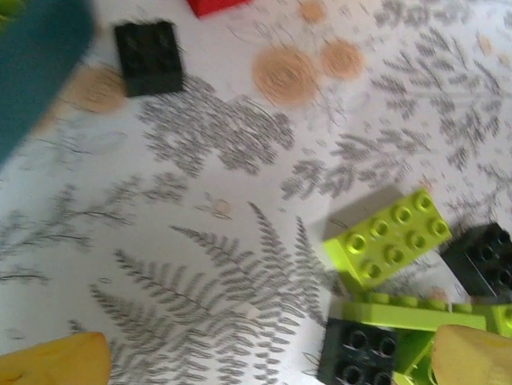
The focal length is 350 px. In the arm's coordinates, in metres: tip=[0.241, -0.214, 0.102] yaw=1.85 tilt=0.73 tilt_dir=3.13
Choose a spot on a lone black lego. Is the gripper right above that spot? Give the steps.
Lone black lego: at (149, 58)
Going straight down, the gripper lands at: (225, 328)
Gap right in the picture ≈ -0.043 m
Gap up in the picture ≈ 0.133 m
Picture right, in the arm's axes = (cos(yaw), sin(yaw)) = (cos(1.85), sin(1.85)) = (-0.276, 0.961)
Picture up, in the arm's axes = (-sin(yaw), cos(yaw)) = (-0.961, -0.276)
Move = gap right × picture right + gap up × picture up = -0.043 × (-0.276, 0.961) + 0.133 × (-0.961, -0.276) = (-0.116, -0.078) m
New position = tip + move = (0.241, -0.214) + (-0.116, -0.078) = (0.125, -0.292) m
Distance to move = √((-0.116)² + (-0.078)²) = 0.140 m
Lined up (within 0.02 m)? 0.140 ≥ 0.02, so no
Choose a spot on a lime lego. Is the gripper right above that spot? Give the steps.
Lime lego: at (390, 237)
Going straight down, the gripper lands at: (225, 328)
Gap right in the picture ≈ 0.085 m
Gap up in the picture ≈ 0.044 m
Picture right, in the arm's axes = (cos(yaw), sin(yaw)) = (cos(1.85), sin(1.85)) = (-0.276, 0.961)
Picture up, in the arm's axes = (-sin(yaw), cos(yaw)) = (-0.961, -0.276)
Move = gap right × picture right + gap up × picture up = 0.085 × (-0.276, 0.961) + 0.044 × (-0.961, -0.276) = (-0.066, 0.070) m
New position = tip + move = (0.241, -0.214) + (-0.066, 0.070) = (0.175, -0.144) m
Distance to move = √((-0.066)² + 0.070²) = 0.096 m
Lined up (within 0.02 m)? 0.096 ≥ 0.02, so no
